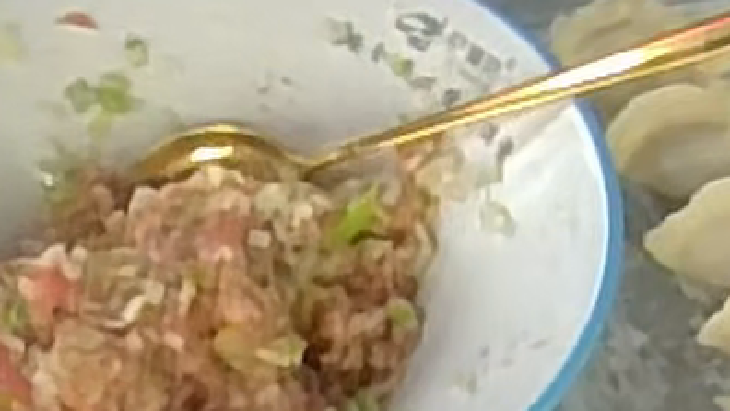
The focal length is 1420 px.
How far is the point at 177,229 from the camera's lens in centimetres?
35.4

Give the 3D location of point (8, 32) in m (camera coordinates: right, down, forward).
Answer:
(-0.100, -0.048, 0.400)

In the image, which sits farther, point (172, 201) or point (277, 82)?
point (277, 82)

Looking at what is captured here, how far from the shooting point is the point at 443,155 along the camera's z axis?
39.5 cm

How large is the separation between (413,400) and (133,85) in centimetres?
13.4

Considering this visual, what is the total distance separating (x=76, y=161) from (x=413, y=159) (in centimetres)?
9.6

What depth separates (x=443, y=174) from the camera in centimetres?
39.4

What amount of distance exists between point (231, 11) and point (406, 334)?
0.365 feet

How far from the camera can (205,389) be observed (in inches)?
13.66

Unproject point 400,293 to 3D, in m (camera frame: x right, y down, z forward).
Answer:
(0.010, 0.024, 0.378)

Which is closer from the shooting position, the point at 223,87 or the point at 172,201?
the point at 172,201

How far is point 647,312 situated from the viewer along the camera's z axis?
408 millimetres

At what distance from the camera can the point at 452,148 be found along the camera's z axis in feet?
1.296

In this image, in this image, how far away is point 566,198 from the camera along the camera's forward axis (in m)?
0.363

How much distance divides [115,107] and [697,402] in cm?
18.5

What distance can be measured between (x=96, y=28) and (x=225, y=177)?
8.0cm

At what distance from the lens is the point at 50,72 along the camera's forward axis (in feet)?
1.331

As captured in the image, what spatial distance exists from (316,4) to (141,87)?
5.6 cm

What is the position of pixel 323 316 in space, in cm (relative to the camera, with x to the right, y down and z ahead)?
(-1.1, 2.9, 36.5)

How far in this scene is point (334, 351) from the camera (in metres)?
0.360
